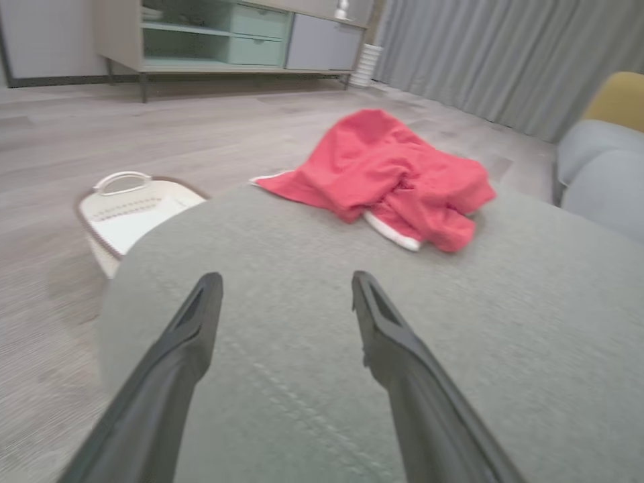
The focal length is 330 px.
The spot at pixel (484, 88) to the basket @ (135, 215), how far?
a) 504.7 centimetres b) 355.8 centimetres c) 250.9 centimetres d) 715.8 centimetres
b

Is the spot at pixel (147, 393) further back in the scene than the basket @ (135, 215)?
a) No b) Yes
a

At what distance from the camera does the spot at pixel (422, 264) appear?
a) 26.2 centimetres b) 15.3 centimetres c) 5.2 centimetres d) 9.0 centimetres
a

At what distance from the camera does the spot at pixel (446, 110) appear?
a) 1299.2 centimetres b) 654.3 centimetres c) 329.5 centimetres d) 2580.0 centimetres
c

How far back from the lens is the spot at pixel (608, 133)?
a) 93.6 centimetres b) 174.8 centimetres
b

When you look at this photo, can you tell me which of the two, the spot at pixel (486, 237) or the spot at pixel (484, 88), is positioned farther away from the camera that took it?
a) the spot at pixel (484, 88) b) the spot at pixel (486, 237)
a

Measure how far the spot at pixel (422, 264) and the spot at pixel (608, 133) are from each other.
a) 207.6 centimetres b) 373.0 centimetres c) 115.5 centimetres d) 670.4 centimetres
a

